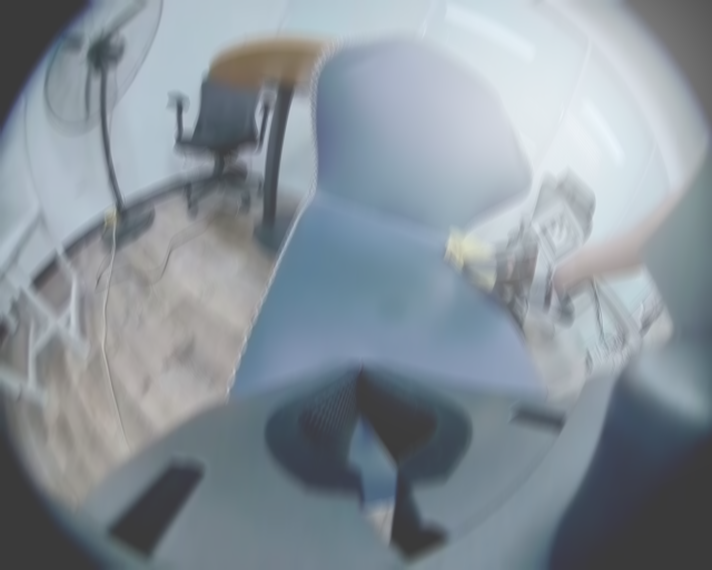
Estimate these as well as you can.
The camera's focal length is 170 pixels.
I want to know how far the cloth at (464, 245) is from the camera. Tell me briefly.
Somewhere near 26.8 cm.
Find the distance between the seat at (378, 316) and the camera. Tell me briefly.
Roughly 15.8 cm from the viewpoint.
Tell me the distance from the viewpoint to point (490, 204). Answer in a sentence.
It's about 29.4 cm away.
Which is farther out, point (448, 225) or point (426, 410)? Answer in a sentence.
I'd go with point (448, 225).
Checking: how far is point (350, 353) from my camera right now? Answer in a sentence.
Its depth is about 12.8 cm.
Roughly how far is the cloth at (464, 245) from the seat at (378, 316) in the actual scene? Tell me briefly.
Somewhere around 22.8 cm.
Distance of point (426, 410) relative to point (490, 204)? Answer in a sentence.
I'd say 42.6 cm.
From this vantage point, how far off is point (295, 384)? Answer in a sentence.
I'd say 7.3 cm.
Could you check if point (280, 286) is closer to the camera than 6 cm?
No.
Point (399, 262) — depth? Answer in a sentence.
I'd say 23.3 cm.
